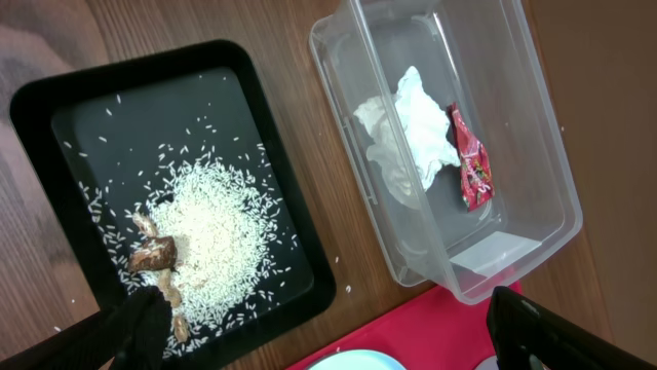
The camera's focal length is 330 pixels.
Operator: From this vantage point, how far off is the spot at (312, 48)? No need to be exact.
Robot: Roughly 363 millimetres.
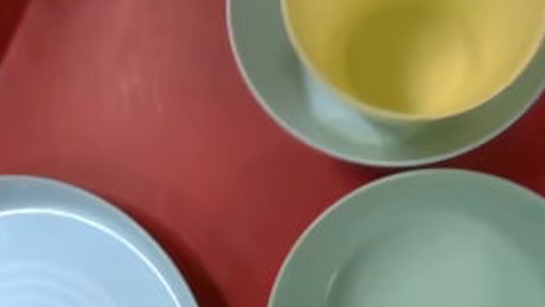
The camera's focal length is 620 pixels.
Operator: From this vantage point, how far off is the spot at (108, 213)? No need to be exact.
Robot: Roughly 263 millimetres.
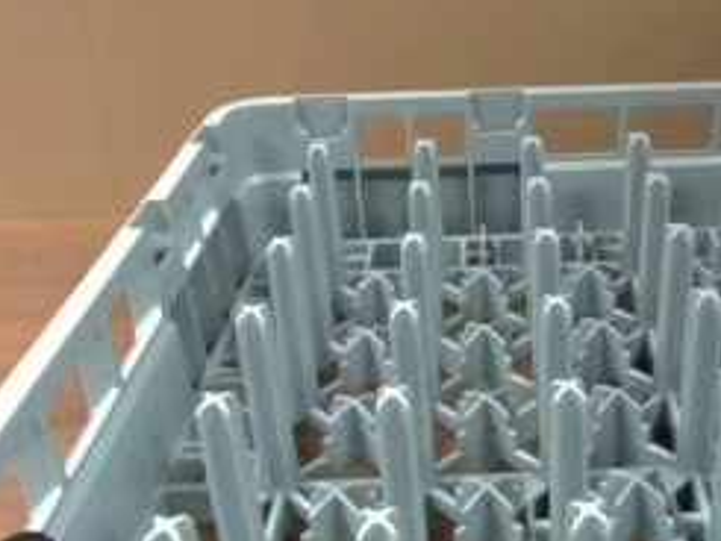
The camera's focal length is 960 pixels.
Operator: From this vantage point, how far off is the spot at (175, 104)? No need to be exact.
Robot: Roughly 627 millimetres.
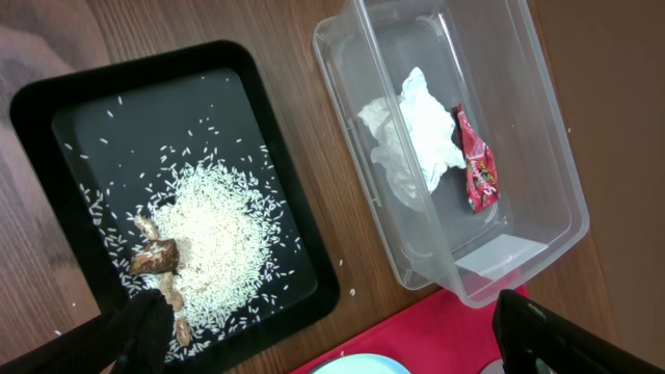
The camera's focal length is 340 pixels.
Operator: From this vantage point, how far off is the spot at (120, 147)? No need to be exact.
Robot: Roughly 300 millimetres.
